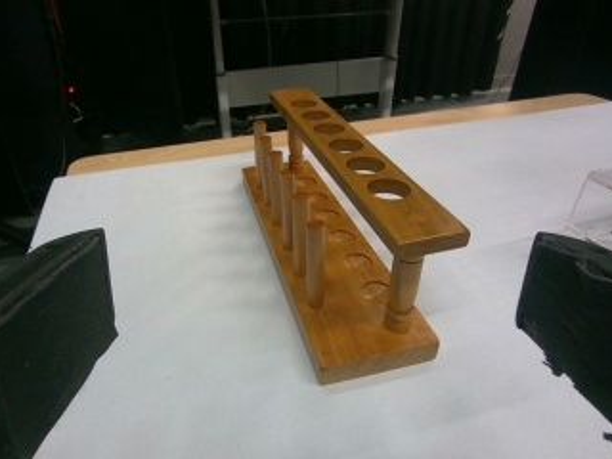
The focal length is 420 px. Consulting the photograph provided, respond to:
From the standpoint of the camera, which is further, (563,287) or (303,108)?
(303,108)

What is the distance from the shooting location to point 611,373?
0.240 ft

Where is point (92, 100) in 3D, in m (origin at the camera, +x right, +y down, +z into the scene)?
(-0.988, -0.599, 1.851)

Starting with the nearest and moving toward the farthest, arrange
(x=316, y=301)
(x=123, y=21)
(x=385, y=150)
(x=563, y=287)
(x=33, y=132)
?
1. (x=563, y=287)
2. (x=316, y=301)
3. (x=385, y=150)
4. (x=33, y=132)
5. (x=123, y=21)

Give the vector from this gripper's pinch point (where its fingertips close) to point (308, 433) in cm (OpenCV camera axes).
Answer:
(0.0, 9.0, 8.5)

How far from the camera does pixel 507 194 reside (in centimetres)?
39.4

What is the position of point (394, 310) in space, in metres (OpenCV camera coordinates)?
(0.047, 0.043, 0.225)

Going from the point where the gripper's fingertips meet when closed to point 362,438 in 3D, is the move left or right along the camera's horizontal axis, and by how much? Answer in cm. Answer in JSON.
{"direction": "right", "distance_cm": 2.5}

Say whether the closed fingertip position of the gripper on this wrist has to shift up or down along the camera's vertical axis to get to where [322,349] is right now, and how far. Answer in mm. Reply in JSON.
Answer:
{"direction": "down", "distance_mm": 56}

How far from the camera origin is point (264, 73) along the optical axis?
5.621ft

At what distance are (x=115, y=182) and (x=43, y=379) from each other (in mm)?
377

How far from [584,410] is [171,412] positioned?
0.205 metres

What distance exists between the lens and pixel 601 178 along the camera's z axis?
0.266 meters

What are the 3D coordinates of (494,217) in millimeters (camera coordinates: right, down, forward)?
(158, -10, 361)

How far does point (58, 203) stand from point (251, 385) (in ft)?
0.896

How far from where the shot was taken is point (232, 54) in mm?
1929

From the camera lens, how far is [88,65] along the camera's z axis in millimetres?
1780

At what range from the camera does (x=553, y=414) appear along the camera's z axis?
0.695 ft

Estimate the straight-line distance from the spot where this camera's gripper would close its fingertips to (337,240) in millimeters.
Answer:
192

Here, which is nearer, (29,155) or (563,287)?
(563,287)

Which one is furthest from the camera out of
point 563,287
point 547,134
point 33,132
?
point 33,132

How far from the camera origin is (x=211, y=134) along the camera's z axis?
2.084 metres

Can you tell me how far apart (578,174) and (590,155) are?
0.056 m

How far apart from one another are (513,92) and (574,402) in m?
1.585

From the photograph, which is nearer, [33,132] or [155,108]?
[33,132]

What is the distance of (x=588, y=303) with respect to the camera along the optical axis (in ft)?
0.250

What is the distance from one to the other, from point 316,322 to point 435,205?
3.56 inches
